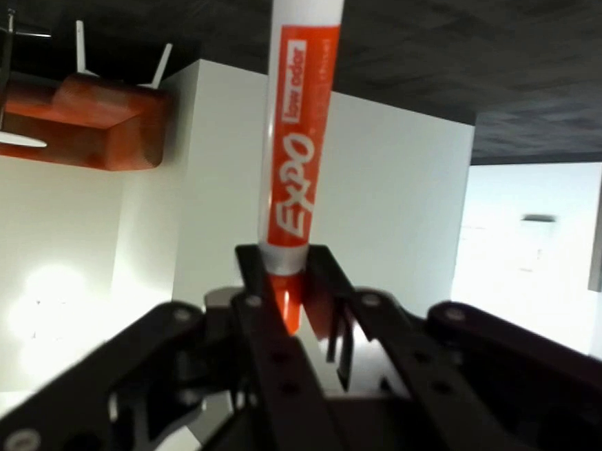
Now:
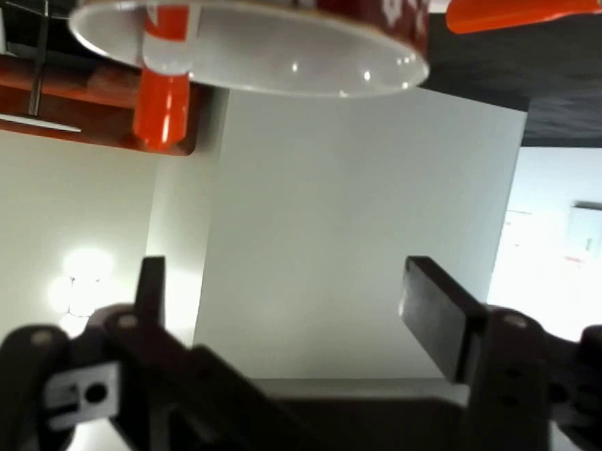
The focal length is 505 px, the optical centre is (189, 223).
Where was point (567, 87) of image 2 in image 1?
[510, 99]
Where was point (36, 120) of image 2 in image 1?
[0, 134]
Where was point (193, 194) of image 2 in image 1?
[160, 209]
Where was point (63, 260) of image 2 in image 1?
[27, 282]
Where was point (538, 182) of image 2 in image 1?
[491, 199]
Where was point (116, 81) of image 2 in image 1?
[81, 94]
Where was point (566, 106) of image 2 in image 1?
[510, 120]
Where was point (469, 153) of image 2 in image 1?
[424, 166]
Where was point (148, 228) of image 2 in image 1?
[115, 247]
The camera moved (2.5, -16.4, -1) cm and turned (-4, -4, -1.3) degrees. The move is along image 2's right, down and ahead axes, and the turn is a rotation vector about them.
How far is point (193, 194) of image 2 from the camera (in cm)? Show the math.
Same point in image 1: (160, 209)
Lens distortion: small
Corrected for the turn = (160, 209) rotated by (4, 4, 1.3) degrees = (196, 173)
Parallax in y = 173 − 194 = -21 px
Pixels from centre = 173 − 223 = -50 px
Depth = (focal length × move down − pixels from centre × move ahead) / parallax = (505 × (-16.4) − (-50) × (-1)) / (-21) = (-8282 − 50) / (-21) = -8332 / (-21) = 396.8 cm
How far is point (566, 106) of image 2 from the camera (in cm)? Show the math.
Same point in image 1: (510, 120)
Lens distortion: small
Corrected for the turn = (510, 120) rotated by (4, 4, 1.3) degrees = (571, 85)
Parallax in y = 85 − 106 = -21 px
Pixels from centre = 85 − 223 = -138 px
Depth = (focal length × move down − pixels from centre × move ahead) / parallax = (505 × (-16.4) − (-138) × (-1)) / (-21) = (-8282 − 138) / (-21) = -8420 / (-21) = 401.0 cm
